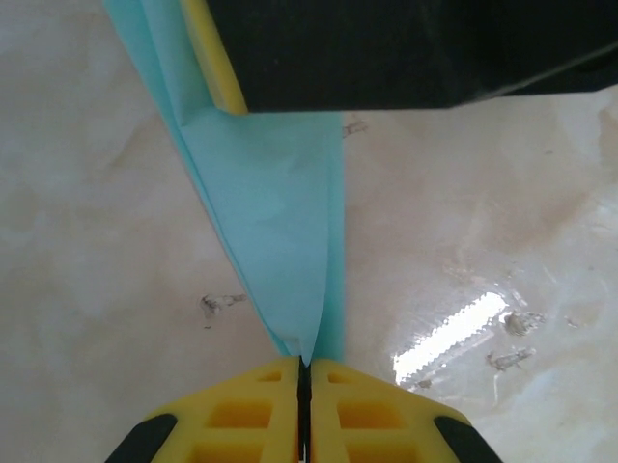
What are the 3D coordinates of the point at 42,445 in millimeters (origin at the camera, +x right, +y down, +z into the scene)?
(-69, 56, 99)

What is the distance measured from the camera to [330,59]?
48 millimetres

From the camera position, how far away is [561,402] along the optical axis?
0.103m

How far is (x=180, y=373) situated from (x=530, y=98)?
0.388ft

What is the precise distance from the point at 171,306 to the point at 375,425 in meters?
0.058

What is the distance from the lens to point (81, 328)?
0.324ft

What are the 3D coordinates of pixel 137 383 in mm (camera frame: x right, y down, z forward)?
(-44, 39, 100)

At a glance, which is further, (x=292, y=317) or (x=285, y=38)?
(x=292, y=317)

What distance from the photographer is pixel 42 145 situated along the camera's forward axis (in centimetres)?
9.7

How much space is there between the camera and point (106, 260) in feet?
0.323

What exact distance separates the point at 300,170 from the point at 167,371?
6.4 centimetres

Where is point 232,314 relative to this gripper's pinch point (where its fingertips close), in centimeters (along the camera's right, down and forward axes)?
(-1.9, -1.3, 0.6)

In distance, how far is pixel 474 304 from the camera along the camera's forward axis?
0.334ft

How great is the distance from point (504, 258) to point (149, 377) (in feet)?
0.328

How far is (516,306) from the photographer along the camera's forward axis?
10.2 centimetres

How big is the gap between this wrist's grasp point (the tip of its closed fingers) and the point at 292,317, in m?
0.014

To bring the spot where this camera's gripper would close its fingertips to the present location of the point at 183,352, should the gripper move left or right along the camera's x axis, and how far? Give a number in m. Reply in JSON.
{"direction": "left", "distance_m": 0.032}

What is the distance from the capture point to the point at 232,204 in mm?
98

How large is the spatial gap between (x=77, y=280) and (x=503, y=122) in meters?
0.120

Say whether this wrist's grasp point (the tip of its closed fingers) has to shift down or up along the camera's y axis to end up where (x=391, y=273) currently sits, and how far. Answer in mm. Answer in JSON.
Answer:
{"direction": "up", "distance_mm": 24}

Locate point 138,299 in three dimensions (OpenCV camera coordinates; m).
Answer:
(-0.043, 0.017, 0.099)

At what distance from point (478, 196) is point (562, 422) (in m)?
0.067

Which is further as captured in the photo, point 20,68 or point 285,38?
point 20,68

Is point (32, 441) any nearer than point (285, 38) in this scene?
No

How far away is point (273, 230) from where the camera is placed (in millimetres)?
99
